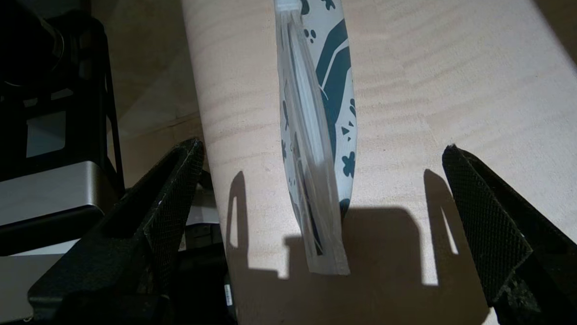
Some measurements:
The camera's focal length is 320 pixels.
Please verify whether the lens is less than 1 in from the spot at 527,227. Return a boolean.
False

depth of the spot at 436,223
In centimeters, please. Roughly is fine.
Approx. 15 cm

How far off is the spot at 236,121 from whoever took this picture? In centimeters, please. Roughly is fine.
Approx. 19 cm

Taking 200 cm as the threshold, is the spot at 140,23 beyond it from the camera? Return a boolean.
False

